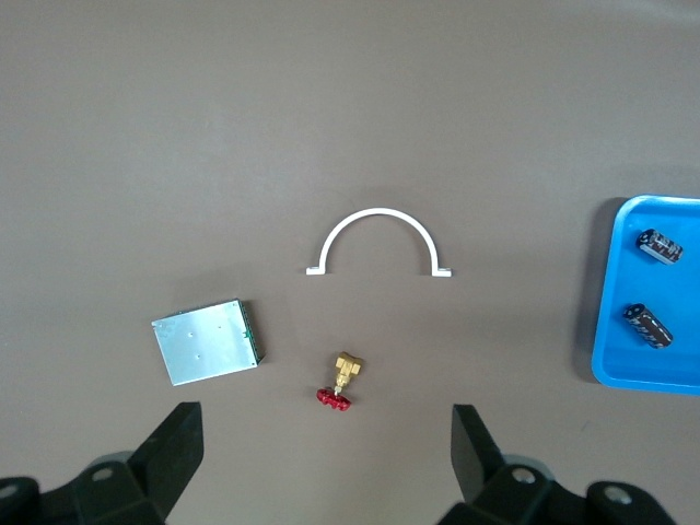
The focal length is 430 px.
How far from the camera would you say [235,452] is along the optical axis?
0.655 meters

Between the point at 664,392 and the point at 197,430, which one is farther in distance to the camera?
the point at 664,392

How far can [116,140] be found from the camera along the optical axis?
59.9 cm

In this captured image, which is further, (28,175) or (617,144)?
(28,175)

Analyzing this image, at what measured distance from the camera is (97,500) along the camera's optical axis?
0.307ft

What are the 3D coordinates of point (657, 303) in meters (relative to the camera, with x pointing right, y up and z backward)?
(0.424, -0.051, -0.586)

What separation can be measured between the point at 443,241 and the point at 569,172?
19.3 centimetres

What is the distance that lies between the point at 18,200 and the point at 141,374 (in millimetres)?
313

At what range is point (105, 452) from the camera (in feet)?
2.183

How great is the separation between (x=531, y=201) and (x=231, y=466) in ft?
1.960

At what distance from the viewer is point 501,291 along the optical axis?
1.972ft

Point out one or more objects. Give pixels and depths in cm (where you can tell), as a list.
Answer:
- red handle (335,399): 60.1 cm
- capacitors (648,326): 56.2 cm
- white half-ring clamp (380,211)
- grey metal box (205,341): 59.6 cm

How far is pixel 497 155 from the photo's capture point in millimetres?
576

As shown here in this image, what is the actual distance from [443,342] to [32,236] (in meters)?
0.627

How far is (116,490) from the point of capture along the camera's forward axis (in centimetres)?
9.8

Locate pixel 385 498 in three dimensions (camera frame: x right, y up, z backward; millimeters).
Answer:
(50, -358, -653)

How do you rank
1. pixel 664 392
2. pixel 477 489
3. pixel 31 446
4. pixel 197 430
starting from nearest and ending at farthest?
pixel 477 489 < pixel 197 430 < pixel 664 392 < pixel 31 446

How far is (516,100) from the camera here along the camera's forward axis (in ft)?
1.855
